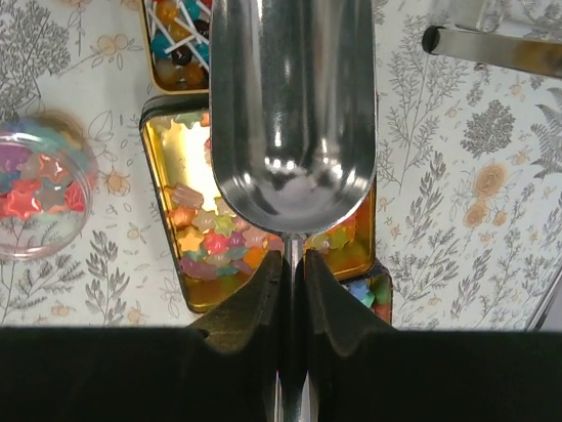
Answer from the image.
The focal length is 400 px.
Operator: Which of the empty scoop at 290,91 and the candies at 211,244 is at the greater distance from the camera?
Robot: the candies
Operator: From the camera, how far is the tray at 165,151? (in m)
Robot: approximately 0.320 m
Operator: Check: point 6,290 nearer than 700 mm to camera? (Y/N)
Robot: Y
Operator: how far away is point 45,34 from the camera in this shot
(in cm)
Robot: approximately 27.1 cm
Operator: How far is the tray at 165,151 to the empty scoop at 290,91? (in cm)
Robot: approximately 20.7 cm
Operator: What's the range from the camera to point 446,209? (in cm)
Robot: approximately 42.7 cm
